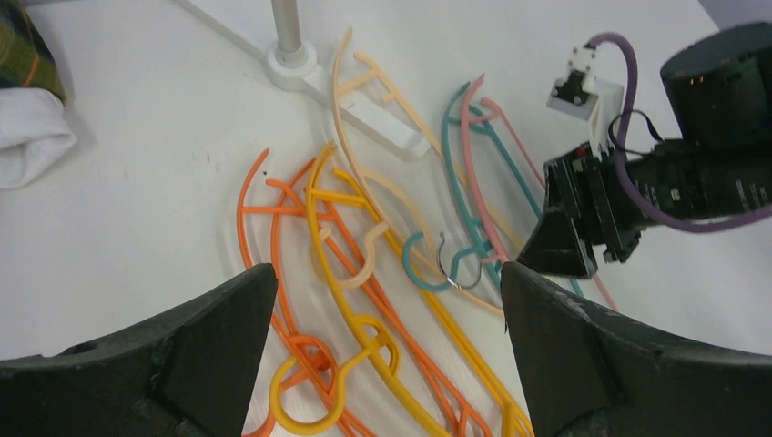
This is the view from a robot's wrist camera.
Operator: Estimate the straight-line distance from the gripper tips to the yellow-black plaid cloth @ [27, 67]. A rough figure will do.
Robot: Approximately 17 in
